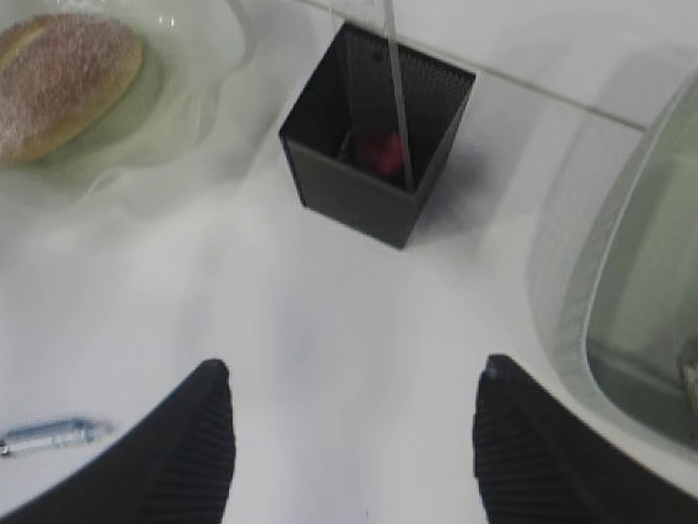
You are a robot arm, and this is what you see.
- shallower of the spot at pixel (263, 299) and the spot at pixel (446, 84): the spot at pixel (446, 84)
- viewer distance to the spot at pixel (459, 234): 38.2 cm
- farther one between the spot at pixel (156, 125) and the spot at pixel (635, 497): the spot at pixel (156, 125)
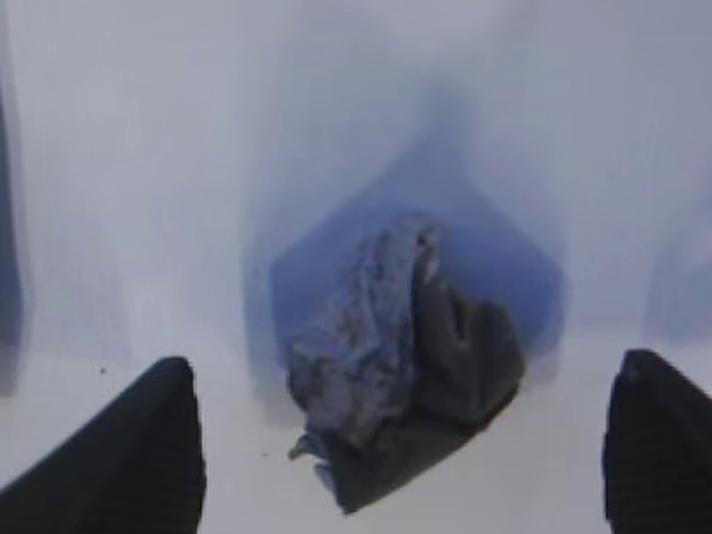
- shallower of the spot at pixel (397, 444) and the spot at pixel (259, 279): the spot at pixel (397, 444)
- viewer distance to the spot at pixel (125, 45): 11.7 cm
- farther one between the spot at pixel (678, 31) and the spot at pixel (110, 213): the spot at pixel (110, 213)
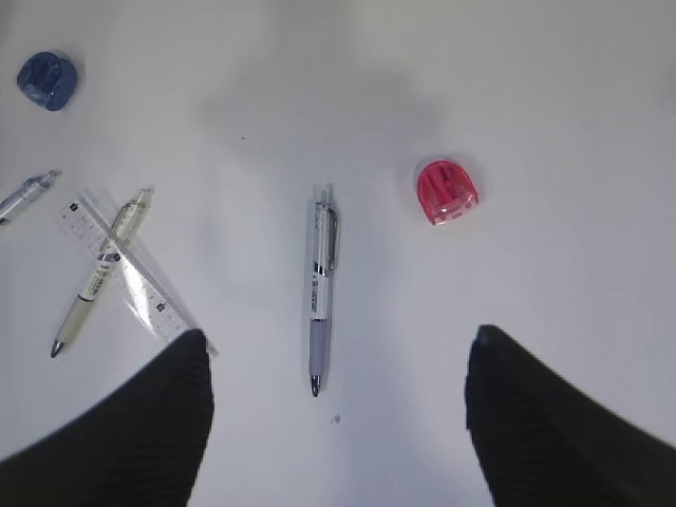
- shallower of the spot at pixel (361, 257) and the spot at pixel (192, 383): the spot at pixel (192, 383)
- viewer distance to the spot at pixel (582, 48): 34.9 cm
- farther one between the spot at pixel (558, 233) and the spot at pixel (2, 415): the spot at pixel (2, 415)
